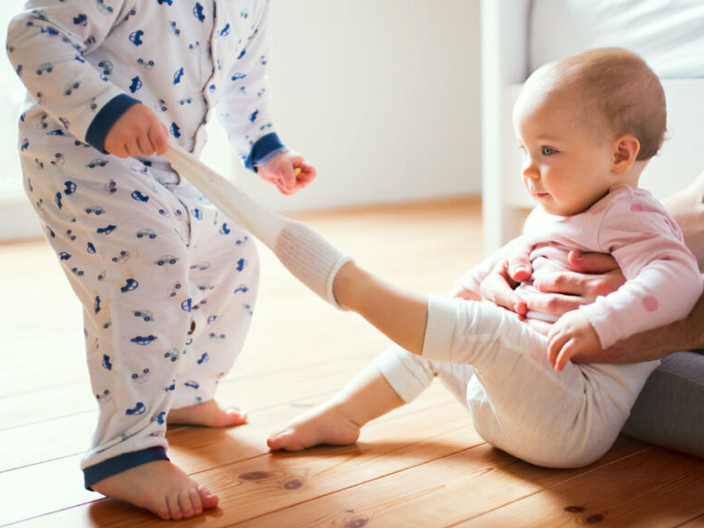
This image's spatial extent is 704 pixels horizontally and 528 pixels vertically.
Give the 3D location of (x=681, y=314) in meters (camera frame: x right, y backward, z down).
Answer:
(0.35, -0.92, 0.05)

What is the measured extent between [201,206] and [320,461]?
0.34m

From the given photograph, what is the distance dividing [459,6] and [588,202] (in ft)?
9.72

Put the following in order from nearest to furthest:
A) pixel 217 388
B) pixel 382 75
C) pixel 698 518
pixel 698 518, pixel 217 388, pixel 382 75

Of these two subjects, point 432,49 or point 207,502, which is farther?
point 432,49

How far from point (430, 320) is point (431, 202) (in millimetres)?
2829

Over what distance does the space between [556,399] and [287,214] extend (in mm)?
2402

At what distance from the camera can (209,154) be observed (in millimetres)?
3192

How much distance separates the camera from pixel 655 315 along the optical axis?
881 mm

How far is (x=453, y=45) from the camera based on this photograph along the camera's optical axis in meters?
3.77

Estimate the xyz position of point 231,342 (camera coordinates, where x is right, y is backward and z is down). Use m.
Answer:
(-0.16, -1.17, 0.11)

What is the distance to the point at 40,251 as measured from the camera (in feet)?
8.72

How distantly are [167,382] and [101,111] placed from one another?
0.30 metres

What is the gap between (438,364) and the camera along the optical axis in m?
1.08

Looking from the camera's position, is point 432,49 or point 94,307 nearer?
point 94,307

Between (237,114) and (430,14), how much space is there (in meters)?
2.66

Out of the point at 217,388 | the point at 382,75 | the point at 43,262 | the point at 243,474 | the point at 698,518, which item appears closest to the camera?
the point at 698,518

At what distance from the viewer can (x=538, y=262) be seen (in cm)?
105

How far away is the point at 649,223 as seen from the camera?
36.9 inches

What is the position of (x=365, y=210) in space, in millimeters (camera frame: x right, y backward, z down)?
(54, -3403, -208)

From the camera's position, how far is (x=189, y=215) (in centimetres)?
102

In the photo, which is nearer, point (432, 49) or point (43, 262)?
point (43, 262)

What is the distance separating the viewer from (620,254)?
94 cm
